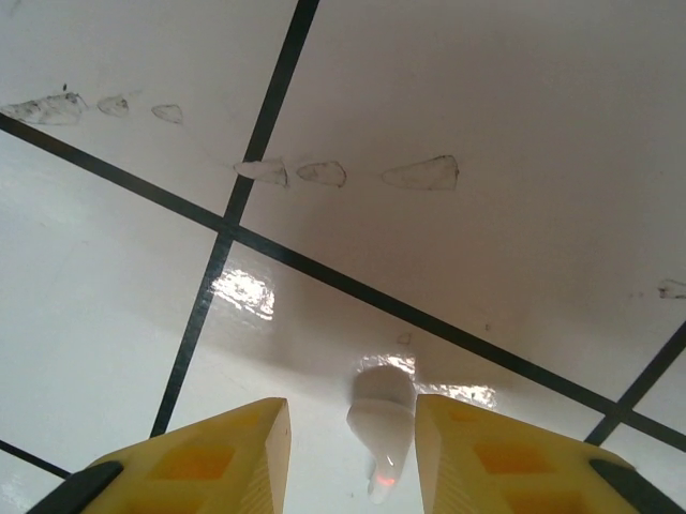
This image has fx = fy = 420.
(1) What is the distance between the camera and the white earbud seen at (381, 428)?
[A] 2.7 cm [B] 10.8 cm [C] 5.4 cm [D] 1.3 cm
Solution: [B]
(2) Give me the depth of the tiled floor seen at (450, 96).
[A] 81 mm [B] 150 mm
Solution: [A]
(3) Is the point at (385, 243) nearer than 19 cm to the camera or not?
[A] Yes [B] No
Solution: [A]
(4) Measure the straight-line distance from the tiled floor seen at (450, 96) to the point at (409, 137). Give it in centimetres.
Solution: 1.1 cm
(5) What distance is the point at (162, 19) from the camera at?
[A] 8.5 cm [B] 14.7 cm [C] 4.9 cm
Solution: [A]
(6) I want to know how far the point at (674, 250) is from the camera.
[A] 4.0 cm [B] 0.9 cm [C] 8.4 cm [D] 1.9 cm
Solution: [C]
